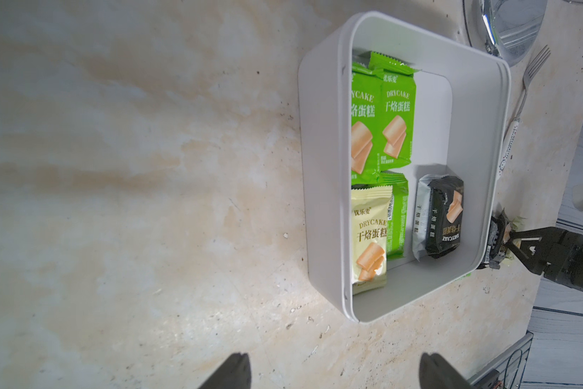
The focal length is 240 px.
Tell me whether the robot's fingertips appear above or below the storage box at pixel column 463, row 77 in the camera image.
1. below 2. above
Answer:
1. below
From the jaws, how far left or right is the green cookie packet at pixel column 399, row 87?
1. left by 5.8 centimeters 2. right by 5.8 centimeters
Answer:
2. right by 5.8 centimeters
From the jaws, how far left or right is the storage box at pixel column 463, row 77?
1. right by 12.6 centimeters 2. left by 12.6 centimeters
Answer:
1. right by 12.6 centimeters
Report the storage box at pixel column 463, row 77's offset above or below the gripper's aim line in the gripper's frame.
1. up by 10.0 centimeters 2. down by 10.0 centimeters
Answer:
1. up by 10.0 centimeters
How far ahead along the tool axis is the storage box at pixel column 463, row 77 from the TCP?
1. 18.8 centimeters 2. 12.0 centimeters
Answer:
1. 18.8 centimeters
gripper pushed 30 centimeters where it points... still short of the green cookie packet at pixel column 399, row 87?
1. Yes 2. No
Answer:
2. No
